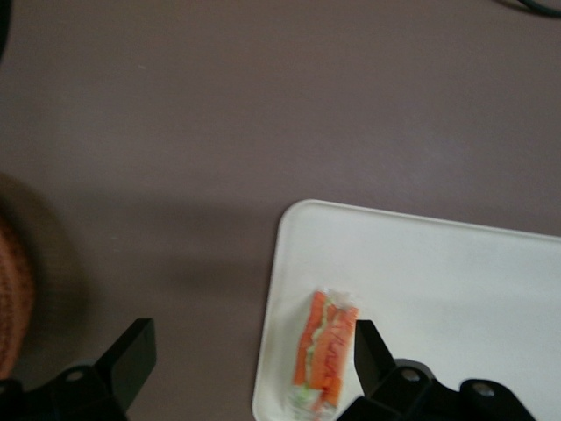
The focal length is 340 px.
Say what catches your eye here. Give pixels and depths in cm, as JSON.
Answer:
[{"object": "sandwich", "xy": [324, 350], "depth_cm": 30.5}, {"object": "tray", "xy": [457, 289], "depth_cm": 36.7}]

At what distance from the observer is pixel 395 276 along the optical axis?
1.203ft

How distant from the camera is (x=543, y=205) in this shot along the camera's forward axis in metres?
0.36

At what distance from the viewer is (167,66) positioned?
353 millimetres

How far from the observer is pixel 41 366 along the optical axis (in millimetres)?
386

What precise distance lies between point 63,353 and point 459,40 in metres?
0.55

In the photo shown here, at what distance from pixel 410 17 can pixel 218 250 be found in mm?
313

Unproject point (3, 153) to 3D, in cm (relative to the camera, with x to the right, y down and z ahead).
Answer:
(-30.1, -6.6, 36.5)

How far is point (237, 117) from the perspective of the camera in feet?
1.17

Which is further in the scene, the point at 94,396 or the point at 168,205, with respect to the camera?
the point at 168,205

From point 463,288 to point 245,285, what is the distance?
0.775 ft

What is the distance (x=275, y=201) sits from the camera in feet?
1.19

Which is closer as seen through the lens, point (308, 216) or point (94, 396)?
point (94, 396)

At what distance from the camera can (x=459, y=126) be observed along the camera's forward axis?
0.35 metres

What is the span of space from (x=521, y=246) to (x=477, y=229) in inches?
2.00

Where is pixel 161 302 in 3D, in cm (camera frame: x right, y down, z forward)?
(-13.5, 9.7, 37.7)

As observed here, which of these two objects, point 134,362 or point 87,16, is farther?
point 87,16

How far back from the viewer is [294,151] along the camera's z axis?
35.9cm
